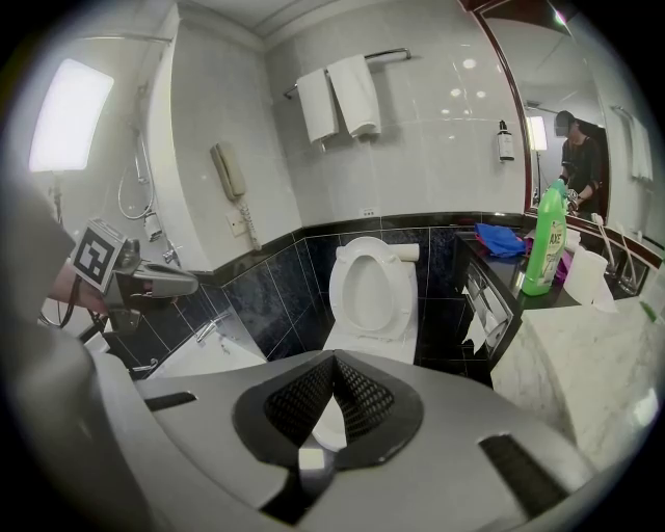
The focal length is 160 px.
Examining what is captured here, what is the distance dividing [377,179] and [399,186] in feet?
0.34

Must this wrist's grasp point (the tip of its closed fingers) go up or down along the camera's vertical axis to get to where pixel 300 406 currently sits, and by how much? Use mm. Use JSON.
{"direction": "down", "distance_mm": 22}

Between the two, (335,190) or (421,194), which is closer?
(421,194)

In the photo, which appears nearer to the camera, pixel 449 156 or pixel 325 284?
pixel 449 156

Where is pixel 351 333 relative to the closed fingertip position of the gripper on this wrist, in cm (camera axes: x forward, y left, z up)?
(60.4, -9.0, -25.7)

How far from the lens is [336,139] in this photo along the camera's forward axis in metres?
0.61

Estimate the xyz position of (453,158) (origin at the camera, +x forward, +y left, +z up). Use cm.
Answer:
(47.4, -48.9, 44.8)

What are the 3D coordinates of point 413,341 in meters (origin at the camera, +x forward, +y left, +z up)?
(0.628, -0.355, -0.332)

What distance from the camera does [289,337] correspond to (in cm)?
80.7

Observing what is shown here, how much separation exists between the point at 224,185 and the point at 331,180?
1.570 feet

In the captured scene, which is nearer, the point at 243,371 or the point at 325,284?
the point at 243,371

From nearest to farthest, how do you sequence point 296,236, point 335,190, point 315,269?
point 335,190 → point 296,236 → point 315,269

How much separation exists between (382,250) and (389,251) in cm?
2.3

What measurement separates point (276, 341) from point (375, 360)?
2.537ft

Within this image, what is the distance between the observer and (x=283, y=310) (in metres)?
0.77

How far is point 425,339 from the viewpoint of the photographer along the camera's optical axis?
0.94 metres

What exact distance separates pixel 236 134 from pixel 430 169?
821mm

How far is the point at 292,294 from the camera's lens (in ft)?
2.76

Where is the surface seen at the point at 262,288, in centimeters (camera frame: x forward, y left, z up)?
(65.4, 31.6, -9.1)

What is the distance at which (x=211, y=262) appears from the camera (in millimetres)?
452

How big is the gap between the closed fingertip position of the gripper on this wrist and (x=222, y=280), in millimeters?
543

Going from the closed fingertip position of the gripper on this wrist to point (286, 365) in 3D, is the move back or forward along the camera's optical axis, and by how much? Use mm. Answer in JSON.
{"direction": "back", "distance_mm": 29}

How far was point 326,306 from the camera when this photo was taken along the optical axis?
115.6cm

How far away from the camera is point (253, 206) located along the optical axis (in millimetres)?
598

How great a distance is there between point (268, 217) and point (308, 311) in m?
0.61

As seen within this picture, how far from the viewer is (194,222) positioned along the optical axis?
392mm

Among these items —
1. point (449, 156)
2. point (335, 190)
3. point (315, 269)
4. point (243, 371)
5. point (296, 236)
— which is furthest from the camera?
point (315, 269)
